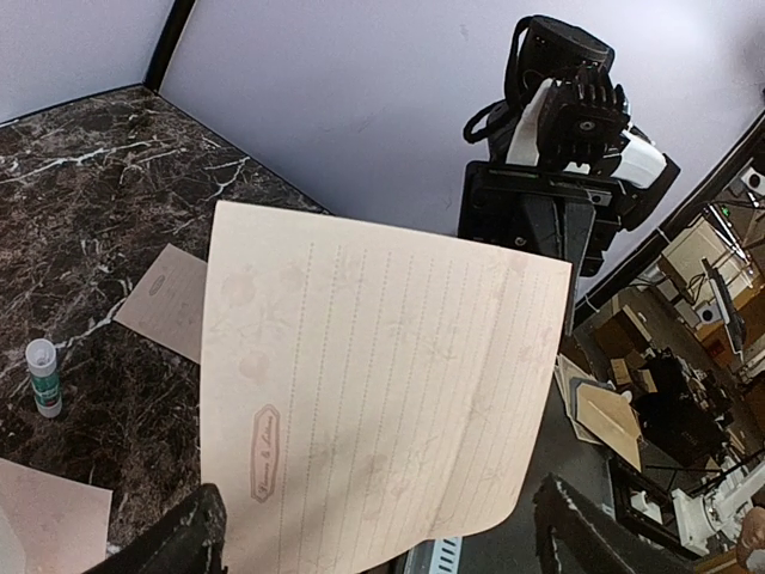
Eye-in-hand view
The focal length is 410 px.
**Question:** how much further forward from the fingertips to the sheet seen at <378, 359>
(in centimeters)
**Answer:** 4cm

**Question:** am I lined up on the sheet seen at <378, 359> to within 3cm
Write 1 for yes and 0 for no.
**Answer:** 1

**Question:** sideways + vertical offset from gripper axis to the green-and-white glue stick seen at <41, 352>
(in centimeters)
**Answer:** 23cm left, 4cm down

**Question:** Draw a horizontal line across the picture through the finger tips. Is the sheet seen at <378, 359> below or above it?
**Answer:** above

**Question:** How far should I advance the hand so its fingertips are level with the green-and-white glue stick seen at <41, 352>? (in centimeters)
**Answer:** 12cm

